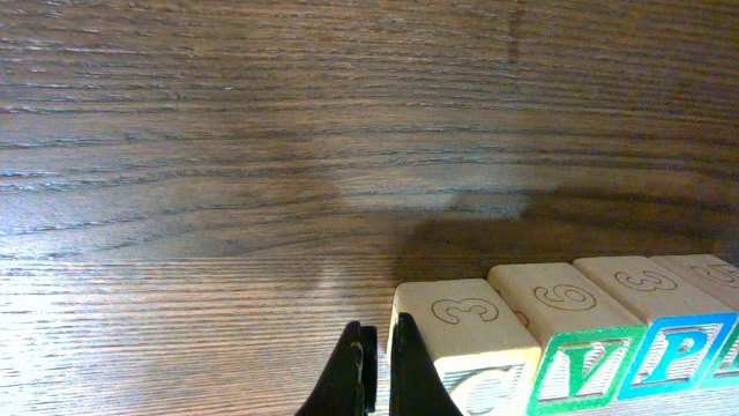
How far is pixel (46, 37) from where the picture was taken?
approx. 7.2 centimetres

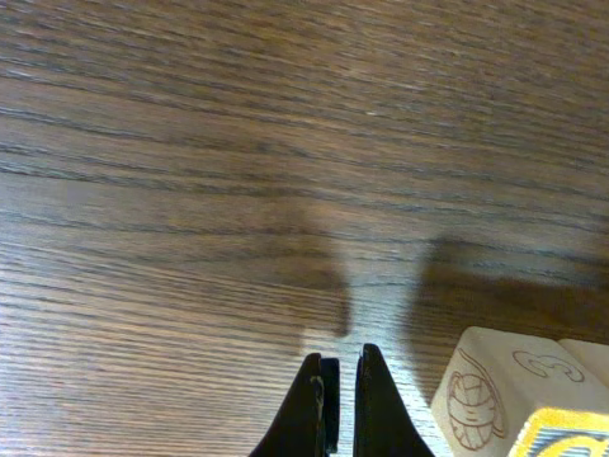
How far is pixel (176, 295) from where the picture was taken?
approx. 9.6 centimetres

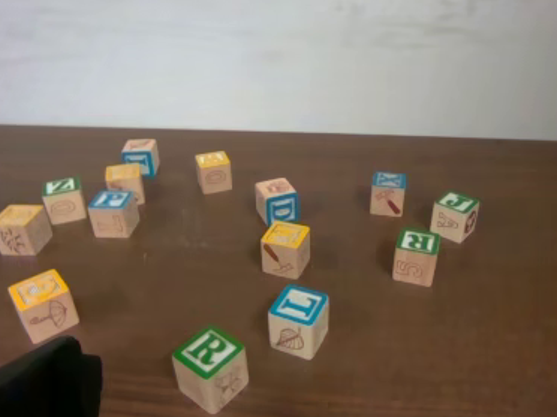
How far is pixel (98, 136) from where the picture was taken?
approx. 64.9 centimetres

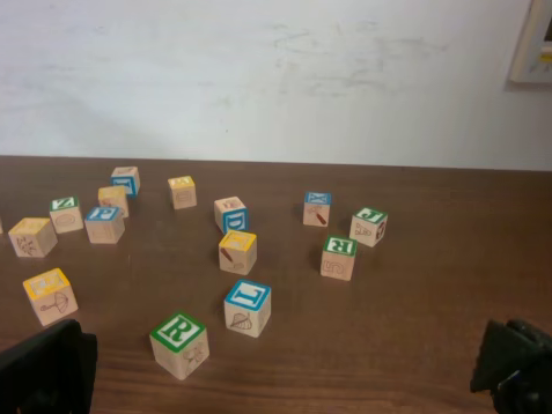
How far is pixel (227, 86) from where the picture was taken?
approx. 59.4 centimetres

